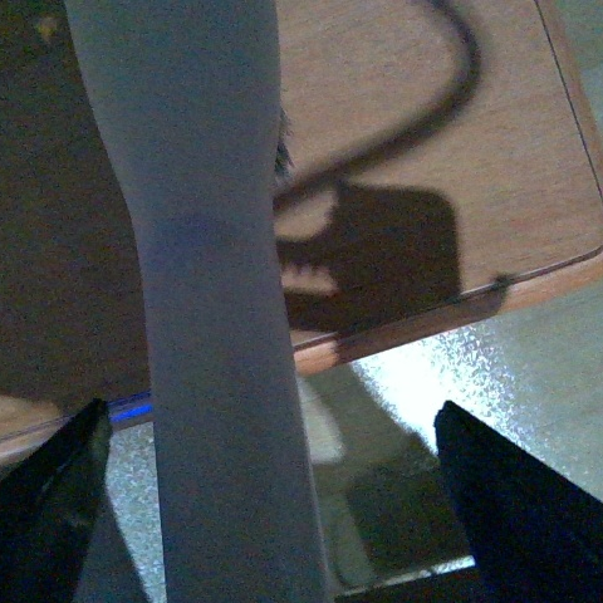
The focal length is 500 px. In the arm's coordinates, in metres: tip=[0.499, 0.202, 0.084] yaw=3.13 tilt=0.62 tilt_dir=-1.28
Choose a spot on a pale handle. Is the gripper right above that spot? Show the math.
Pale handle: at (217, 315)
Going straight down, the gripper lands at: (268, 419)
Offset right in the picture ≈ -0.007 m
Offset up in the picture ≈ 0.020 m
Picture right, in the arm's axes = (cos(yaw), sin(yaw)) = (cos(3.13), sin(3.13)) = (-1.000, 0.012)
Picture up, in the arm's axes = (-sin(yaw), cos(yaw)) = (-0.012, -1.000)
Move = offset right × picture right + offset up × picture up = -0.007 × (-1.000, 0.012) + 0.020 × (-0.012, -1.000) = (0.007, -0.020) m
Goal = tip + move = (0.499, 0.202) + (0.007, -0.020) = (0.506, 0.182) m
Distance to move = √(0.007² + (-0.020)²) = 0.021 m
Lined up (within 0.02 m)? 0.021 ≥ 0.02, so no
